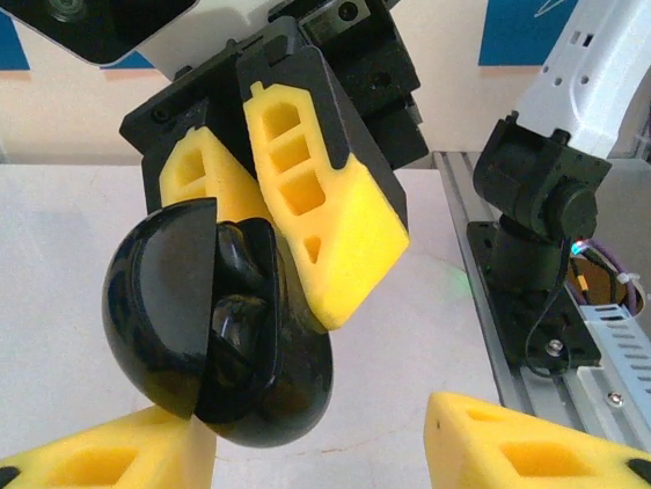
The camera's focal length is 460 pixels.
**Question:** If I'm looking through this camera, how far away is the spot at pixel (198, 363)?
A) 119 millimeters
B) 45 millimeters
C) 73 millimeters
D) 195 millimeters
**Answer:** C) 73 millimeters

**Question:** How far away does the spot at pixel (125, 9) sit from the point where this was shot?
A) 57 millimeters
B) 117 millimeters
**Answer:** B) 117 millimeters

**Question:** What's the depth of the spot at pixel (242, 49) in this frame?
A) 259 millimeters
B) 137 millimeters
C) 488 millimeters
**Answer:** B) 137 millimeters

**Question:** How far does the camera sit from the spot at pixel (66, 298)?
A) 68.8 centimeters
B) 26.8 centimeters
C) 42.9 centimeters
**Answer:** C) 42.9 centimeters

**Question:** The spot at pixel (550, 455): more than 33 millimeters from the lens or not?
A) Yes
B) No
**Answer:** A) Yes

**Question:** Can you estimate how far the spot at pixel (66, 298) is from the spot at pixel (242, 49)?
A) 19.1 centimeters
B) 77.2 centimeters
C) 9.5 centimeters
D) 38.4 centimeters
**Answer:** D) 38.4 centimeters

